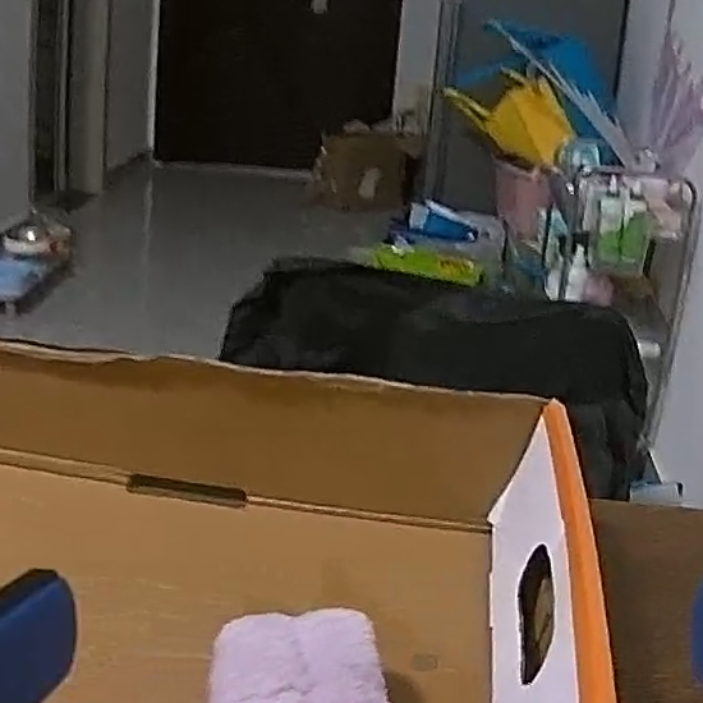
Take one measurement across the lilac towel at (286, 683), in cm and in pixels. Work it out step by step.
Real size ≈ 5.1 cm
Opposite edges: (210, 678), (385, 690)
Size in the image = √((385 - 210)² + (690 - 678)²) = 175 px
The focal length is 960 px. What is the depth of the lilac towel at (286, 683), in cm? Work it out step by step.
Distance from the camera = focal length · real size / size in the image = 960 · 5.1 / 175 = 28.0 cm
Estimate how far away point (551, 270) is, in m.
2.113
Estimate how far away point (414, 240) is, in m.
2.719
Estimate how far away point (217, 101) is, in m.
4.534
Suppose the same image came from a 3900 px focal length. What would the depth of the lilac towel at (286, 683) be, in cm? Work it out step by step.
Distance from the camera = focal length · real size / size in the image = 3900 · 5.1 / 175 = 113.7 cm
